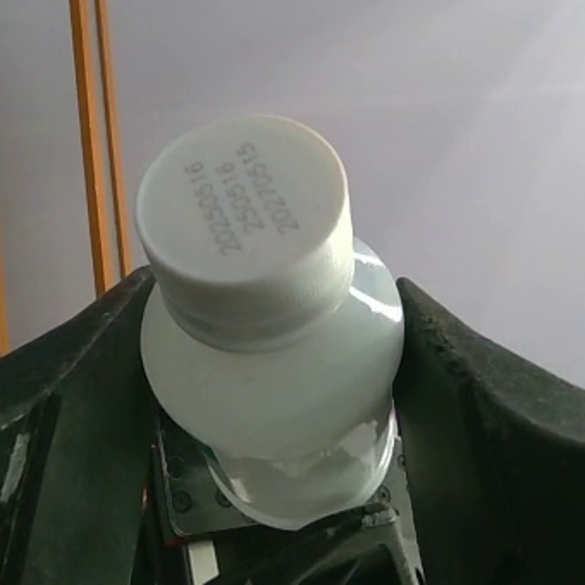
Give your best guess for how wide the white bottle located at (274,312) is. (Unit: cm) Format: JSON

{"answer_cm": 4.6}

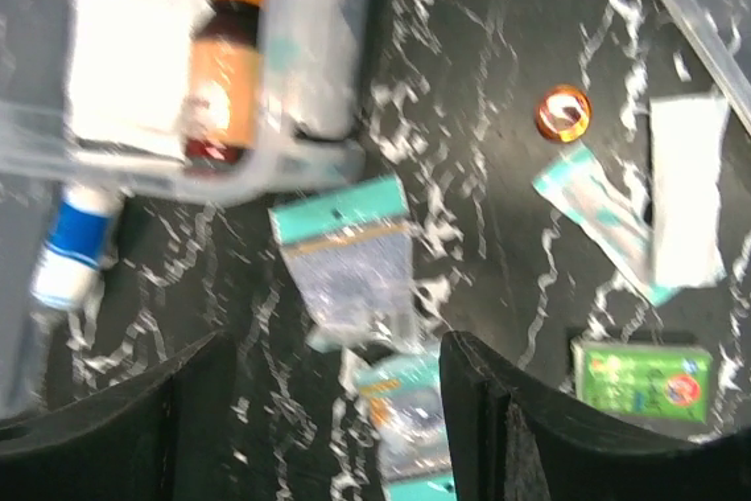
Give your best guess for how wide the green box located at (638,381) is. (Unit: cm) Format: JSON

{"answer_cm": 3.5}

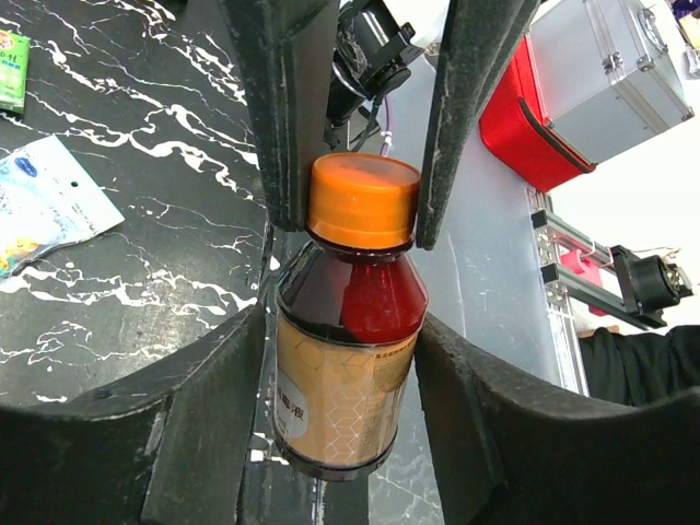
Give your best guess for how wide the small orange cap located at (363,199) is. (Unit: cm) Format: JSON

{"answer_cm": 2.6}

